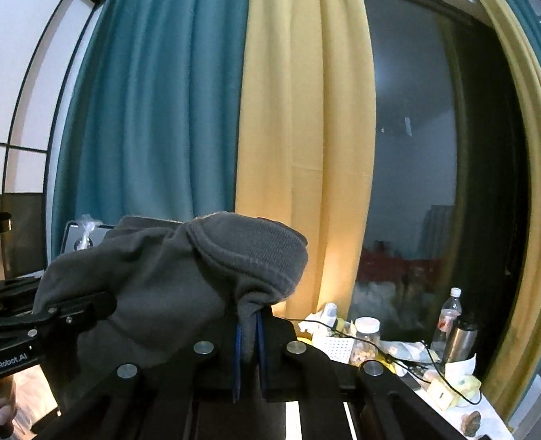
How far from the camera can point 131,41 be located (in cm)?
55.6

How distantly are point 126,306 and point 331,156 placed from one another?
1.850ft

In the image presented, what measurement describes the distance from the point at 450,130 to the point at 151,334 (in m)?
1.221

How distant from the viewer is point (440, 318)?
0.570 m

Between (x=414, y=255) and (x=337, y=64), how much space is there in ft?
2.451

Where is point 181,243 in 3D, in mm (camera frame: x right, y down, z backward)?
(-47, 13, -127)

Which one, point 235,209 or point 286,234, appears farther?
point 235,209

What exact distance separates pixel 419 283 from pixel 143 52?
4.218 ft

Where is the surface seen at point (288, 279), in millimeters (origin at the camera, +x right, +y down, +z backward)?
(8, 25, -106)

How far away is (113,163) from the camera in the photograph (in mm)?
633

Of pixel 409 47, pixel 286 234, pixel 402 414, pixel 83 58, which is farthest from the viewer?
pixel 409 47

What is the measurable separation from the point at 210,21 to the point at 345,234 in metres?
0.679

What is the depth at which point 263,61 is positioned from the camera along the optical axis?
54.9cm

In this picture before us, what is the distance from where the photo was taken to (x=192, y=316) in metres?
0.113

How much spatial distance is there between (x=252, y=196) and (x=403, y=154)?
2.021 ft

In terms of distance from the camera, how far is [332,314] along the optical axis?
22.77 inches

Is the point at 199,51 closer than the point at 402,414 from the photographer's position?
No

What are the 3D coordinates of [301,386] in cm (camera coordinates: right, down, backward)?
(1.0, 4.9, -6.1)

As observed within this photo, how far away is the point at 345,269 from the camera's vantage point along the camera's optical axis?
0.581 meters

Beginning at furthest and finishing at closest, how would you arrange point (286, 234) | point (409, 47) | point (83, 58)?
point (409, 47) > point (83, 58) > point (286, 234)

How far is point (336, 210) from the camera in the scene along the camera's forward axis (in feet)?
1.896

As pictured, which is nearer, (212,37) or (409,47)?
(212,37)

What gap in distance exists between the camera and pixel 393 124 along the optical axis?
796 millimetres
